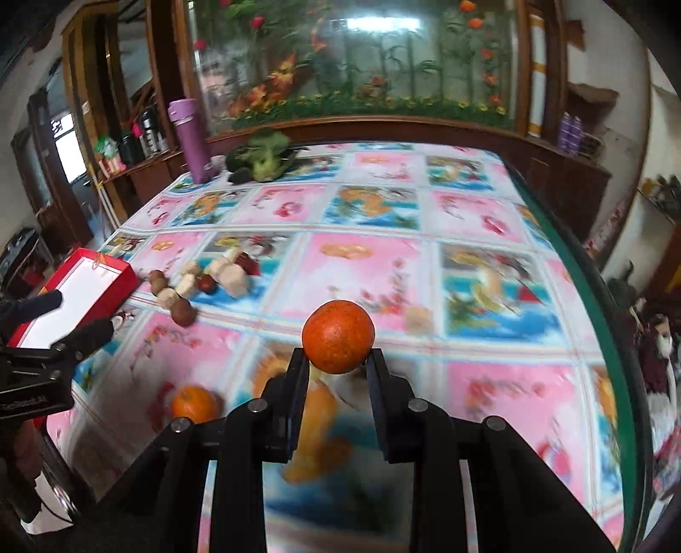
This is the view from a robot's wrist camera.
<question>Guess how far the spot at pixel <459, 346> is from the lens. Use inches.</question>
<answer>7.2 inches</answer>
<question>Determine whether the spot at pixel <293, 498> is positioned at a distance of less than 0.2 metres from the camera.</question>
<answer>yes</answer>
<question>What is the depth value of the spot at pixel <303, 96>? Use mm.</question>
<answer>1093 millimetres</answer>
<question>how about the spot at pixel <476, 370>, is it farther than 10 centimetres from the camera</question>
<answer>yes</answer>
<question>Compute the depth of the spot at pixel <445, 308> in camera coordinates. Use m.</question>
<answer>0.212 metres</answer>
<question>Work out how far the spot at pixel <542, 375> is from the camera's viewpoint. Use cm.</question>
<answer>15.1 centimetres</answer>
